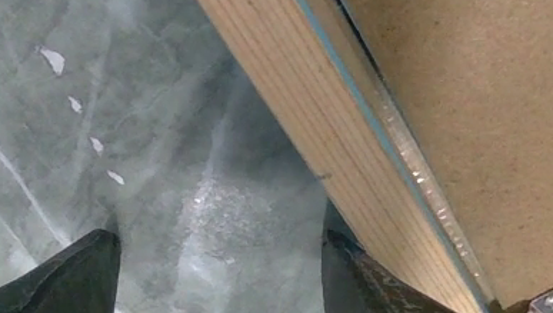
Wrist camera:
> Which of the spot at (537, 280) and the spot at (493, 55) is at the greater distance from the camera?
spot at (537, 280)
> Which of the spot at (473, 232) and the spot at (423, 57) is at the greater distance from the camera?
spot at (473, 232)
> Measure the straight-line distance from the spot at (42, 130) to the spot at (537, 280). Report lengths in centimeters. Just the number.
12.7
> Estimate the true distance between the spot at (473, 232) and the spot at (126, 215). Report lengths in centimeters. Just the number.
8.4
